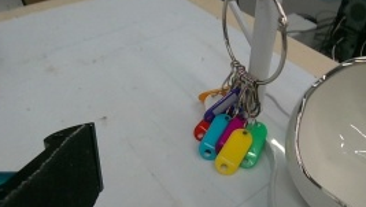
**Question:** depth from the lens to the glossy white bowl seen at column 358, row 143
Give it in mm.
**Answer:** 235 mm.

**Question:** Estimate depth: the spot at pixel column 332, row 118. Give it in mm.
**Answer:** 231 mm.

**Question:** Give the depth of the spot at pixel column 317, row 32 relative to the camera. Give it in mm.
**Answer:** 1686 mm.

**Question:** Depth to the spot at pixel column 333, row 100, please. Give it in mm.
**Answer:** 225 mm.

